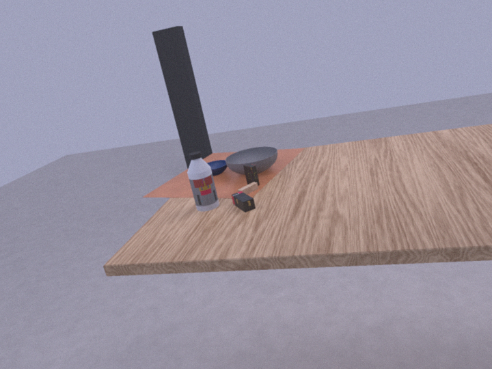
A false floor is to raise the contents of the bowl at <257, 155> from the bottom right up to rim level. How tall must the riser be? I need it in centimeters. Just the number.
5
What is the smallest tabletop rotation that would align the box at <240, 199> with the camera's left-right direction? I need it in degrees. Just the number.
65
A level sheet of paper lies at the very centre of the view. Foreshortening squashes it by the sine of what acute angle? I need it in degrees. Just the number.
19
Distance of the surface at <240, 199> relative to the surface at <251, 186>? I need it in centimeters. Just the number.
12
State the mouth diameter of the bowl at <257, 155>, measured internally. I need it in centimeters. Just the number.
16
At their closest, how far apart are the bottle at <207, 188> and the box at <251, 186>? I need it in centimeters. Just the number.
6
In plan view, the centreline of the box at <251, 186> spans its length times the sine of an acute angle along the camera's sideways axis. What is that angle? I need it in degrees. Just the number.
53
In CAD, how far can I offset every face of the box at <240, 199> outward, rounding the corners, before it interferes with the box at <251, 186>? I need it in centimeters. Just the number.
3
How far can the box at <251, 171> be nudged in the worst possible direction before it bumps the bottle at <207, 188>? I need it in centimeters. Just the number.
12
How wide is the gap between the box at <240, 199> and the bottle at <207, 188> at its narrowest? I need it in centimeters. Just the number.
4
